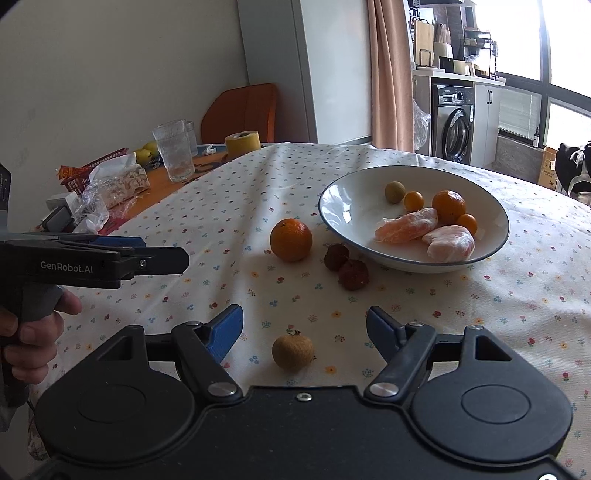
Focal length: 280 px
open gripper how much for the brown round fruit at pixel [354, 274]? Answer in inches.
Approximately 1.0 in.
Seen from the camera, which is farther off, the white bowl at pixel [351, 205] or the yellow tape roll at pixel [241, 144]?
The yellow tape roll.
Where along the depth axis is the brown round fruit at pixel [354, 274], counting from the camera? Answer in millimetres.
Approximately 227 mm.
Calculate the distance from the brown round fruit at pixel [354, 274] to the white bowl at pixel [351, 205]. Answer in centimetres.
Approximately 11.8 cm.
